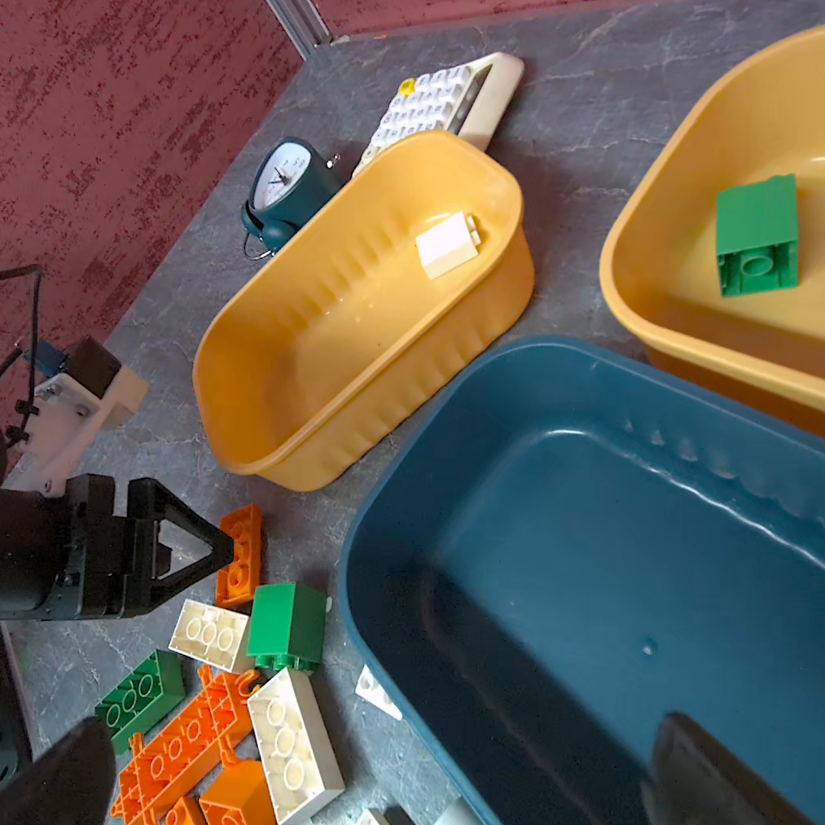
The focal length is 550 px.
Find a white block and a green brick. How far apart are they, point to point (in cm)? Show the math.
White block: pixel (286, 715), depth ≈ 30.0 cm
Green brick: pixel (286, 634), depth ≈ 31.0 cm
Offset across the image ≈ 3.8 cm
Depth offset = 31.0 - 30.0 = 1.0 cm
Distance = √(offset across the image² + depth offset²) = √(3.8² + 1.0²) = 3.9 cm
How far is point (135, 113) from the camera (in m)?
0.665
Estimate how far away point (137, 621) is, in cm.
43.2
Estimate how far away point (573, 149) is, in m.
0.390
